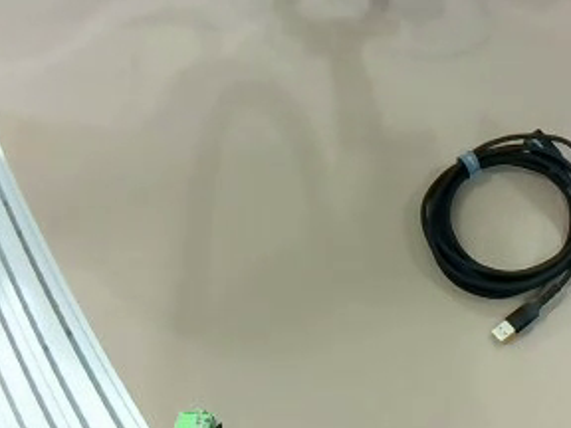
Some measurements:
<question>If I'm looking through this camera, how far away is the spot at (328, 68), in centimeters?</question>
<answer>63.8 centimeters</answer>
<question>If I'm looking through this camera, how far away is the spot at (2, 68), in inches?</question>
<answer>28.6 inches</answer>
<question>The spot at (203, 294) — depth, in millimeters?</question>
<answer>538 millimeters</answer>
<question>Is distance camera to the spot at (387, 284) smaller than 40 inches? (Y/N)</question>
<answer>Y</answer>
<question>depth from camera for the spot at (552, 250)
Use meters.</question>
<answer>0.503 meters</answer>
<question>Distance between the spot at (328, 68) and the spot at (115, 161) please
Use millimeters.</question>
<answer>207 millimeters</answer>
